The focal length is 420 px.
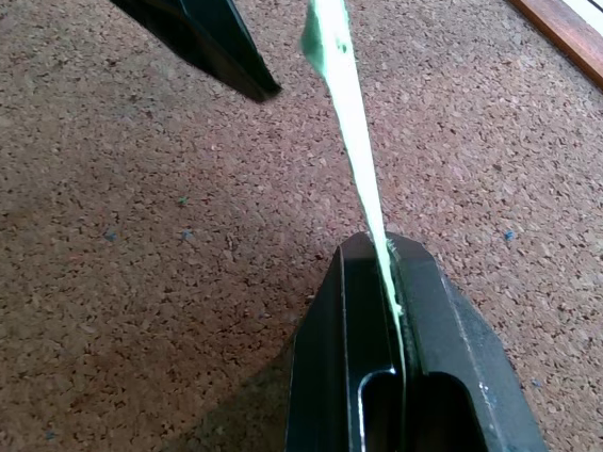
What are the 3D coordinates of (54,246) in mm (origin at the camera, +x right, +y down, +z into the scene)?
(-57, 5, 98)

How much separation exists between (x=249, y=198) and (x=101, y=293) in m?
0.04

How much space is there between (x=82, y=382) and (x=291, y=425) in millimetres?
55

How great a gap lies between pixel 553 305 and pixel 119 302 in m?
0.11

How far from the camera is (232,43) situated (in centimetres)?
8.2

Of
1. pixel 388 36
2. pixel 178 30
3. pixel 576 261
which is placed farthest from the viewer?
pixel 388 36

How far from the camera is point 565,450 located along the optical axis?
0.304 ft

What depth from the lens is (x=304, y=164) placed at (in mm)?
116

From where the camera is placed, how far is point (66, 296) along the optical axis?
0.09 meters

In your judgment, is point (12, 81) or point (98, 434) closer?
point (98, 434)

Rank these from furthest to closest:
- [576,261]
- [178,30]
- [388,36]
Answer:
[388,36]
[576,261]
[178,30]

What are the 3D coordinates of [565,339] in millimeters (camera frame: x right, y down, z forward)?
(66, 28, 103)

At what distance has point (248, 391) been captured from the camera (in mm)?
90

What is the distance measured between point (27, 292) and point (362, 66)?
0.11 m

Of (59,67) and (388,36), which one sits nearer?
(59,67)

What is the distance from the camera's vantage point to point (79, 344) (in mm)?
90

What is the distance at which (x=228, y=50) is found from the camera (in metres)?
0.08

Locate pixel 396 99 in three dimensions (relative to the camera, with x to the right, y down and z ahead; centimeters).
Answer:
(3.0, -3.9, 12.9)

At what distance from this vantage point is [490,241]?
112 millimetres

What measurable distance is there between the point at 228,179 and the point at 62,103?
0.165ft

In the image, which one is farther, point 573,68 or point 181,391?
point 573,68

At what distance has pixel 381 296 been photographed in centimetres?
6.9

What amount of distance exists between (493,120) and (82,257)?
12.3 centimetres
